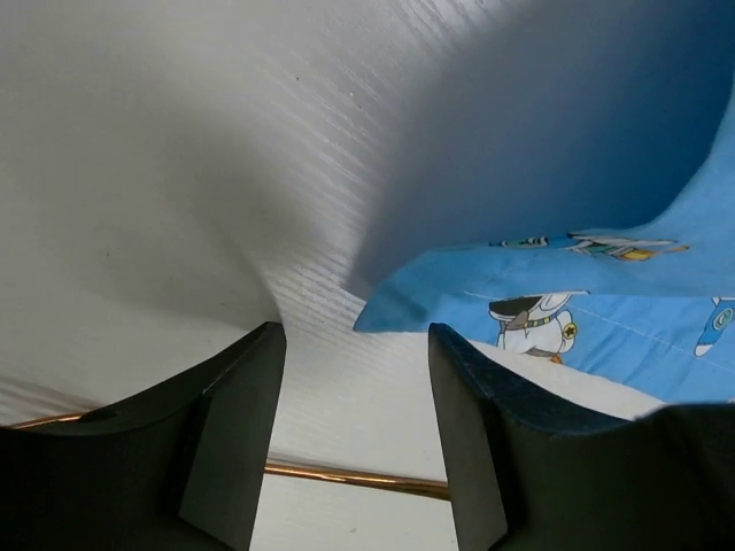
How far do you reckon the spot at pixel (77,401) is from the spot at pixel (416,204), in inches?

5.1 inches

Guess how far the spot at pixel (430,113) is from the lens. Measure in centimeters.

12.1 centimeters

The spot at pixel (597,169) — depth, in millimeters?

142 millimeters

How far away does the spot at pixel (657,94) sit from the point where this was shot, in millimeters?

132 millimeters

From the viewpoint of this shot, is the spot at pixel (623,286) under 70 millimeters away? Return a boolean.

false

